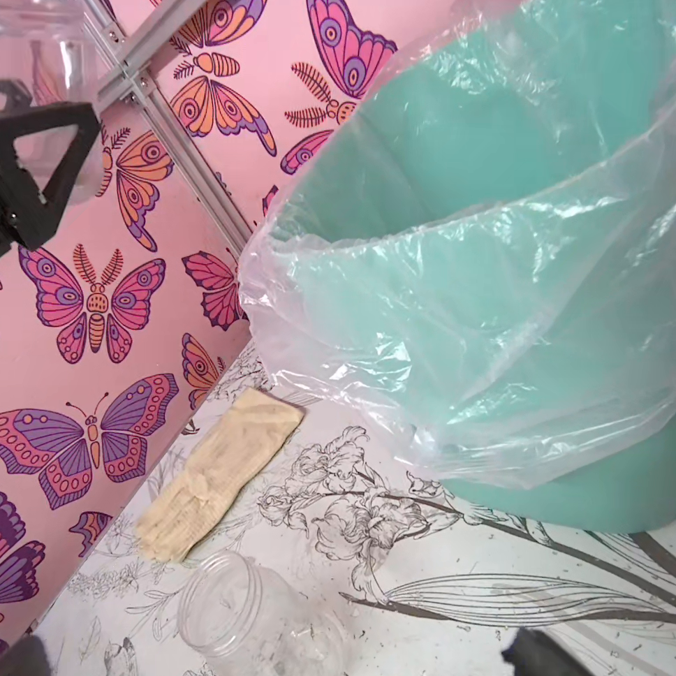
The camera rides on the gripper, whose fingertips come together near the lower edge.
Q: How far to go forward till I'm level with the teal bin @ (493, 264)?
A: 11.6 cm
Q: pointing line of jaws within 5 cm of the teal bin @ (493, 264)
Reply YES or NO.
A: NO
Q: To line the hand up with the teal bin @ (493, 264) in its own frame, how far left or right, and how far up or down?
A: 7.9 cm right, 5.0 cm up
